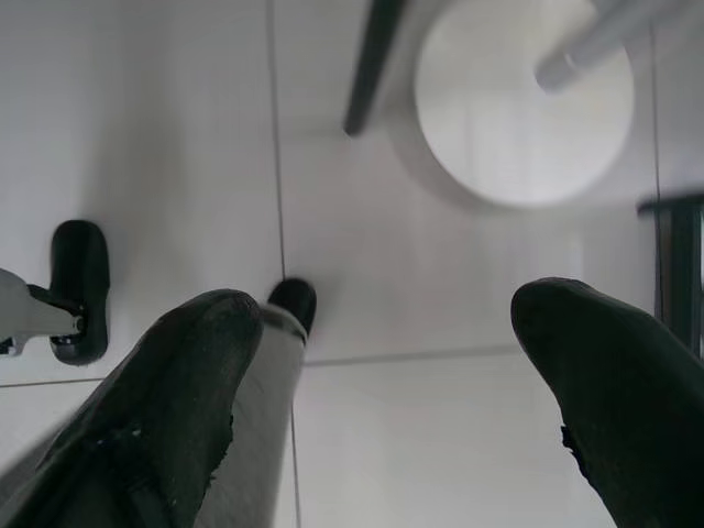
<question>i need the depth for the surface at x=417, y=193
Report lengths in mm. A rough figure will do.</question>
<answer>619</answer>
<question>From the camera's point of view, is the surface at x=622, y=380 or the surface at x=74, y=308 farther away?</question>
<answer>surface at x=74, y=308</answer>
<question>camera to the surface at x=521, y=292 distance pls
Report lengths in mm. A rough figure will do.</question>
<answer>102</answer>
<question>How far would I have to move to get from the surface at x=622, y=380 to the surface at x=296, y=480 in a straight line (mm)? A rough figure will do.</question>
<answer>637</answer>
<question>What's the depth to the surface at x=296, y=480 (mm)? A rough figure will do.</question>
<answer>620</answer>
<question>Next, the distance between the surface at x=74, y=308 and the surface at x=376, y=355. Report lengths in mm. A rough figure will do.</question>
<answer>395</answer>
